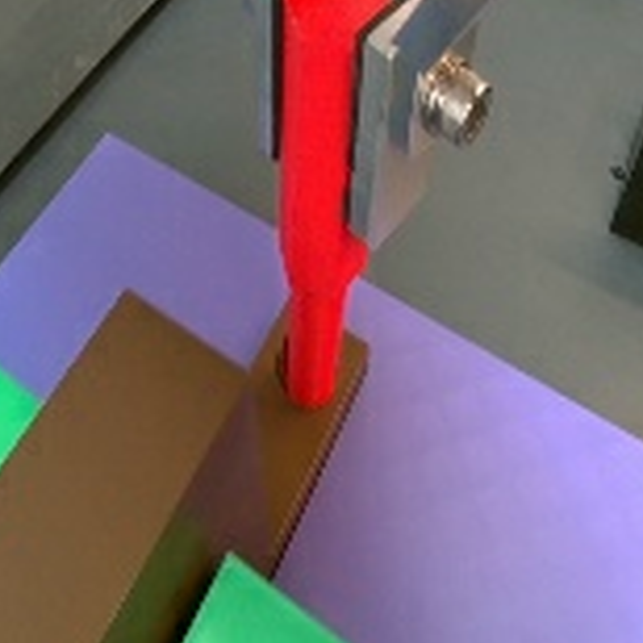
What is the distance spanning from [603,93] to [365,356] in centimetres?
23.0

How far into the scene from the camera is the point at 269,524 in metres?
0.173

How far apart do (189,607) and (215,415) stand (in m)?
0.034

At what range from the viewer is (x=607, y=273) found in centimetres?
30.4

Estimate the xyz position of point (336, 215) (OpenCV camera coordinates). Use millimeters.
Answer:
(3, -18, 145)

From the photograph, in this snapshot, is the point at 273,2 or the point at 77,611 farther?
the point at 273,2

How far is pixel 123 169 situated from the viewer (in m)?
0.256

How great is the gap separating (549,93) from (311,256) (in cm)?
25.6

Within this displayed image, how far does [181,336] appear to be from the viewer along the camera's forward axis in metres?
0.126

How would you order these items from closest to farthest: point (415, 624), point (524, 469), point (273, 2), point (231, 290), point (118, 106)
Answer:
point (273, 2)
point (415, 624)
point (524, 469)
point (231, 290)
point (118, 106)

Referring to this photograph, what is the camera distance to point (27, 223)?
0.315 metres

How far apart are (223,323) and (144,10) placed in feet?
0.726

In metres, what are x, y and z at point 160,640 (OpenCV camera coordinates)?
(-0.031, 0.045, 0.124)

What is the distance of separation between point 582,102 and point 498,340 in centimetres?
13.6

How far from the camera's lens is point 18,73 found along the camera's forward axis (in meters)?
0.328

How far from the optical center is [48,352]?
217 mm

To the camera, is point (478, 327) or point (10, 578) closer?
point (10, 578)

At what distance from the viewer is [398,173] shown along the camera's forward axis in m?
0.134

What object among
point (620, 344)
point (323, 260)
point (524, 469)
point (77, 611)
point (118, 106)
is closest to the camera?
point (77, 611)

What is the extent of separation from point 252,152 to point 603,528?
0.217 m

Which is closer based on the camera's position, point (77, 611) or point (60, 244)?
point (77, 611)

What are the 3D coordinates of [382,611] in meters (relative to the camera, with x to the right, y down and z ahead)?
(0.016, 0.060, 0.182)

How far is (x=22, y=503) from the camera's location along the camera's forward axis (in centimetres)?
11.0
